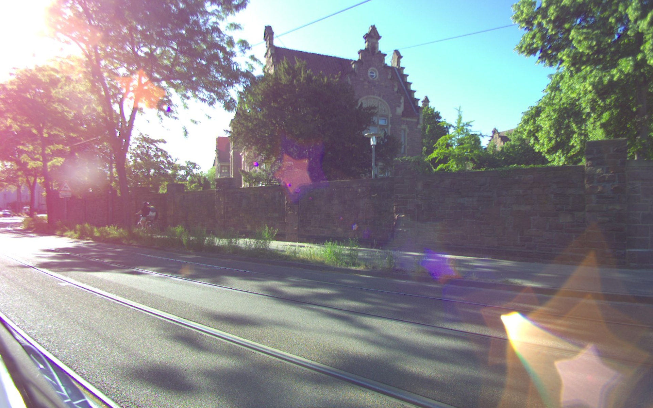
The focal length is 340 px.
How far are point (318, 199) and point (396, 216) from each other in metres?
3.25

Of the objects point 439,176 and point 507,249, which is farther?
point 439,176

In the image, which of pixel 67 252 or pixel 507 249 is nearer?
pixel 507 249

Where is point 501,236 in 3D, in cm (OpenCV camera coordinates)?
(470, 85, 885)

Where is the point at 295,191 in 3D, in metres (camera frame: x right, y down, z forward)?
(-1.03, -0.45, 13.27)

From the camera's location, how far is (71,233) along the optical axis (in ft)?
64.3

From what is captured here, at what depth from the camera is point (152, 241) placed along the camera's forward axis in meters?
14.0

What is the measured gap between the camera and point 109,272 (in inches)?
333

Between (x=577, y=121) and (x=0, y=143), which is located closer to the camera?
(x=577, y=121)

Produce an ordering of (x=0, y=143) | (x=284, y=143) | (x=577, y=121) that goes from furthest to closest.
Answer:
(x=0, y=143) > (x=284, y=143) > (x=577, y=121)

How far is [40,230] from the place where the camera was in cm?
2417

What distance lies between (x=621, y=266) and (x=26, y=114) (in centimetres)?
2985

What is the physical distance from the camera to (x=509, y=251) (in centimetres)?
866

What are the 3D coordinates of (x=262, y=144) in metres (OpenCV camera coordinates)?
(-3.92, -3.78, 22.57)

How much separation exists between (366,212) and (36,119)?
22.1 metres

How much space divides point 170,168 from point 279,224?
119ft

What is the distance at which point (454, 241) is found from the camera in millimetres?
9603

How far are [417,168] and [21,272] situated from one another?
35.2ft

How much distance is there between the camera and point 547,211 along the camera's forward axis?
27.0 ft

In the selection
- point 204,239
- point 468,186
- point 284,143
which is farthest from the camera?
point 284,143

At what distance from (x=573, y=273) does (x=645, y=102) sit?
1204 centimetres

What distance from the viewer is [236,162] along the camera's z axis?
222 feet

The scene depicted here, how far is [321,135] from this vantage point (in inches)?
678
